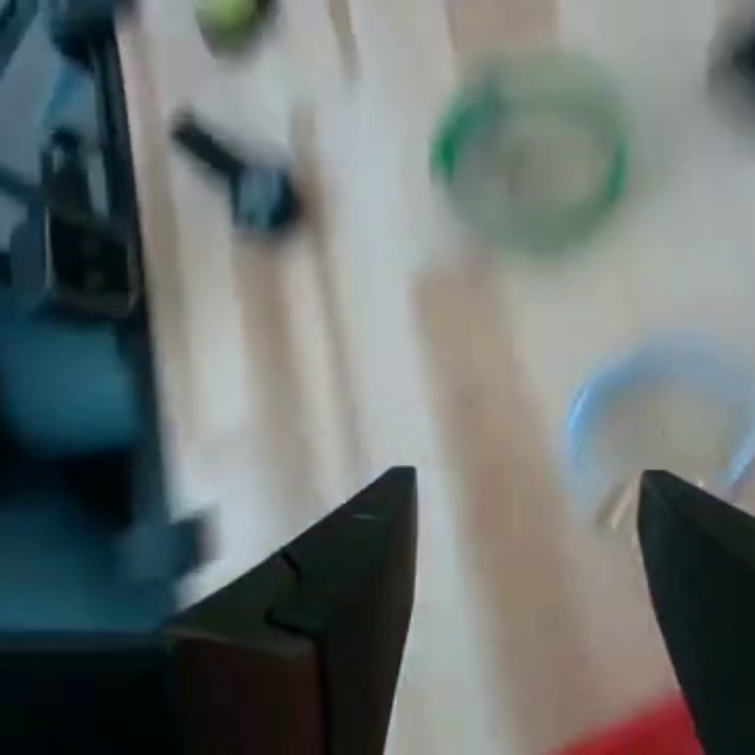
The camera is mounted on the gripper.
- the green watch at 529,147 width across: 0.079 metres
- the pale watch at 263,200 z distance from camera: 0.300 metres
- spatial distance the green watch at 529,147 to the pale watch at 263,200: 0.119 metres
